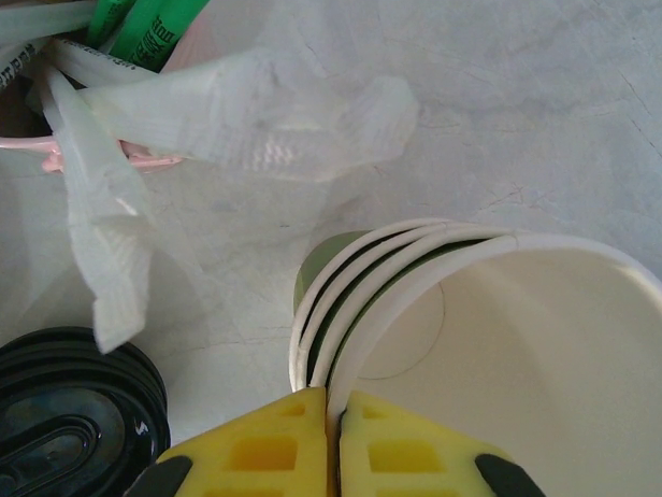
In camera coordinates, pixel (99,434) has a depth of 19.2 cm.
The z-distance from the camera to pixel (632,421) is 11.7 cm.
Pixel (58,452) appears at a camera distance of 18.2 cm.
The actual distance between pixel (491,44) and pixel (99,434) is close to 29.1 cm.
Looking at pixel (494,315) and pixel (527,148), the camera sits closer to pixel (494,315).
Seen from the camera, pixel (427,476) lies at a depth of 5.8 cm.
